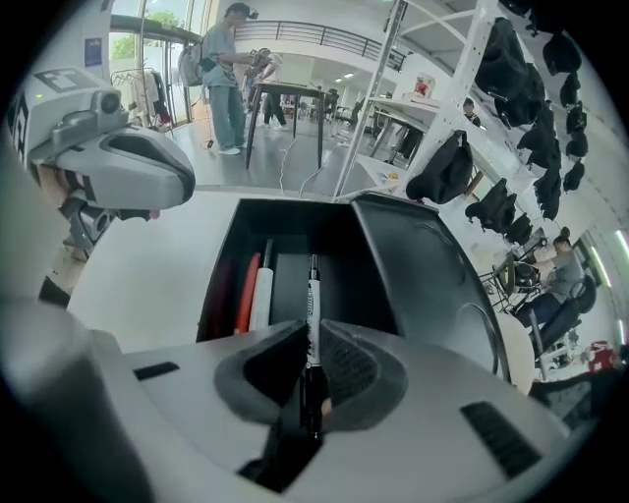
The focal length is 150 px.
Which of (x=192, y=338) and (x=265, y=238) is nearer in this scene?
(x=192, y=338)

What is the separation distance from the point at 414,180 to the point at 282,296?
0.468 metres

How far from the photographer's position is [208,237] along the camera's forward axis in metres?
0.172

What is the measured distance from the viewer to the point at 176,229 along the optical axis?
16.8 cm

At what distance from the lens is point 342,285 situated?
16.1 centimetres

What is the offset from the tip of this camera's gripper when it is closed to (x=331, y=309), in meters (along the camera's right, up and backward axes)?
(0.026, -0.010, -0.039)

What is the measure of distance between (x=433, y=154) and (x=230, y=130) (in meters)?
1.875

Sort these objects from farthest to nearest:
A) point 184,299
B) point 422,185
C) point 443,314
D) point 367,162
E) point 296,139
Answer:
point 296,139
point 367,162
point 422,185
point 184,299
point 443,314

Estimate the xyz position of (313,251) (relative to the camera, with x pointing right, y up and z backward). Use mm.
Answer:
(0, -4, -181)

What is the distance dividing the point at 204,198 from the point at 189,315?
193mm

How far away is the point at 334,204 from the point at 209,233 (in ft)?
0.543

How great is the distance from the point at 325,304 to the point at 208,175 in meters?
1.571

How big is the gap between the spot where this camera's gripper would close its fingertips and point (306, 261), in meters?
0.076

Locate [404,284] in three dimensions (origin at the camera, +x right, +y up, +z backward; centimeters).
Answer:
(6.9, -2.7, -10.0)

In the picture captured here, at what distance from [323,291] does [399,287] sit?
0.080 m

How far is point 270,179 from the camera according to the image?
4.048ft

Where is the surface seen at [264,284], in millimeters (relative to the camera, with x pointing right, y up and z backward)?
(-46, -34, -135)

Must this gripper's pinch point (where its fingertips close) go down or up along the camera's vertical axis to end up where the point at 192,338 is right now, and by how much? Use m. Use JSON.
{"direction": "down", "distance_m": 0.030}

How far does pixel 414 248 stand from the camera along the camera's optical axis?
12.6 centimetres

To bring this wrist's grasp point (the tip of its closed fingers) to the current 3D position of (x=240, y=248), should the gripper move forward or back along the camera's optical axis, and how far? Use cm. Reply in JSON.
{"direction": "forward", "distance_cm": 3.4}

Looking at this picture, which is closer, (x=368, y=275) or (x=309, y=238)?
(x=368, y=275)

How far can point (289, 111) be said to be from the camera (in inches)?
106.61

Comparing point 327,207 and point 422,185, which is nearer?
point 327,207

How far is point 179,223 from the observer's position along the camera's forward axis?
0.175 m

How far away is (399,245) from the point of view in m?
0.125

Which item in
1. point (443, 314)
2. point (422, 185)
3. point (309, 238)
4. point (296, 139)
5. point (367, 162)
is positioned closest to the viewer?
point (443, 314)

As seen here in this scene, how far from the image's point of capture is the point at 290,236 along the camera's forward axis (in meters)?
0.185
